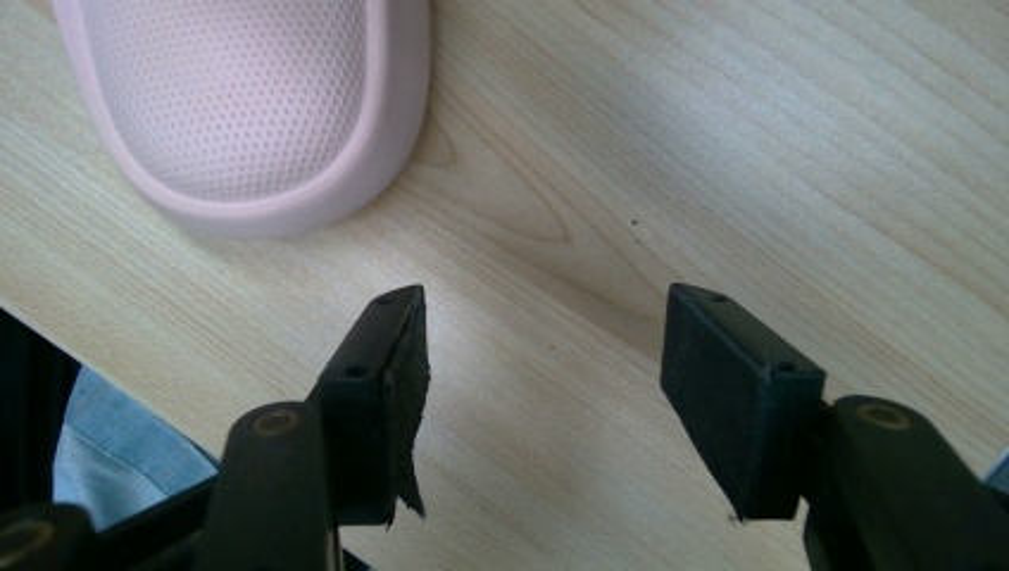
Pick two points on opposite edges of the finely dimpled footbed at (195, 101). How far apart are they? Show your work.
Actual size ≈ 6.1 cm
Edges: (105, 101), (360, 101)
Size in pixels = 360 - 105 = 255 px
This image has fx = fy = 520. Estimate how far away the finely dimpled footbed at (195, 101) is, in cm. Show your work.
Distance = focal length · actual size / size in pixels = 520 · 6.1 / 255 = 12.4 cm
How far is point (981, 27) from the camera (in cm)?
14.0
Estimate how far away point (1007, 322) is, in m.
0.147
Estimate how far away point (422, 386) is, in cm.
9.6
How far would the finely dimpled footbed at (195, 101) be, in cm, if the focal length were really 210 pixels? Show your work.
Distance = focal length · actual size / size in pixels = 210 · 6.1 / 255 = 5.0 cm
